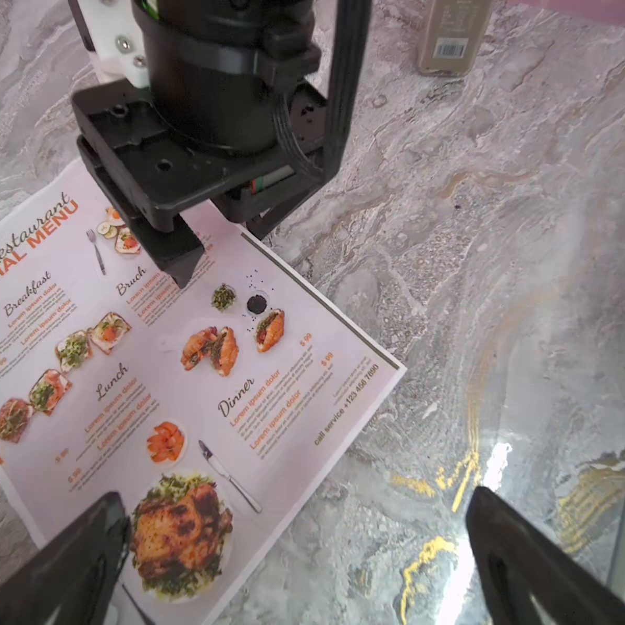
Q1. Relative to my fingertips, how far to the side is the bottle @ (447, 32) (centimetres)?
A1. Something like 11.1 cm to the right.

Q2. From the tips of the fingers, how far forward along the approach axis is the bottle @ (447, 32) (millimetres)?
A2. Around 254 mm forward.

